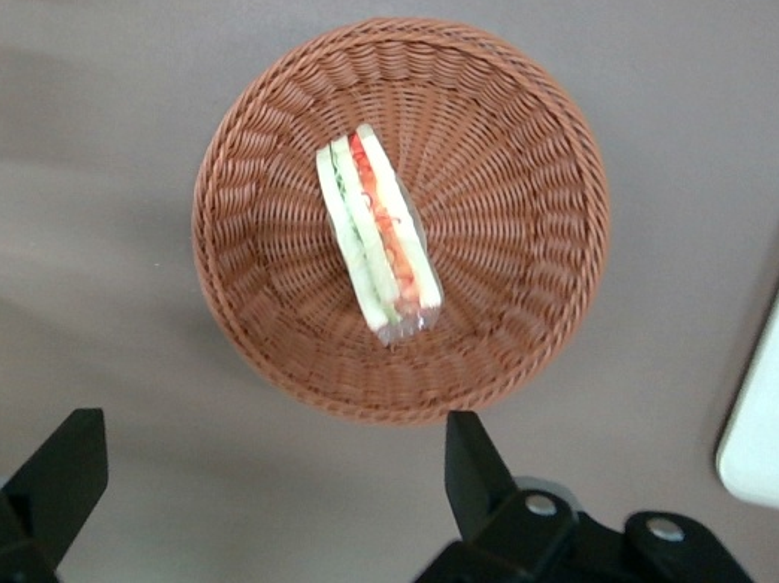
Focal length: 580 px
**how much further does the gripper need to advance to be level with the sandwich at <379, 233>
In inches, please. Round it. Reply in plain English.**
The fingertips would draw even with the sandwich at <379, 233> after a forward move of 8 in.

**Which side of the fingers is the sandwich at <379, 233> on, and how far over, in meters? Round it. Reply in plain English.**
The arm's lateral step to align the jaws with the sandwich at <379, 233> is 0.05 m to the right.

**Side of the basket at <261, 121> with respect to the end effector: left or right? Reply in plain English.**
To grasp the basket at <261, 121>, the jaws have to slide left.

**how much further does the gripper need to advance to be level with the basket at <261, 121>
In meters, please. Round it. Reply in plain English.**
Ignoring sideways offset, the basket at <261, 121> is ahead of the fingertips along the gripper's pointing direction by 0.27 m.

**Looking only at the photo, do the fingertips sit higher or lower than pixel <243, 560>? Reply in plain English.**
The fingertips are higher in the photo.

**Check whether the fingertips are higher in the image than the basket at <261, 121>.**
No.

